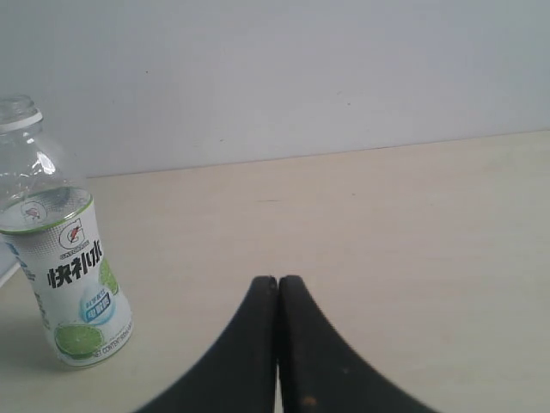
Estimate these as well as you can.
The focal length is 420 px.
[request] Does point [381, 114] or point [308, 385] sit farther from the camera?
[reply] Point [381, 114].
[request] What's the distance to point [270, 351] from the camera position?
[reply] 8.2 cm.
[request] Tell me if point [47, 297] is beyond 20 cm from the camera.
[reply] Yes.
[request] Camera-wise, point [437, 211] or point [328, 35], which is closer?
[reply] Point [437, 211].
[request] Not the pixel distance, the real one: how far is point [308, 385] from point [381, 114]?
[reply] 66.5 cm.
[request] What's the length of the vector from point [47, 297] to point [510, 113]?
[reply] 70.1 cm.
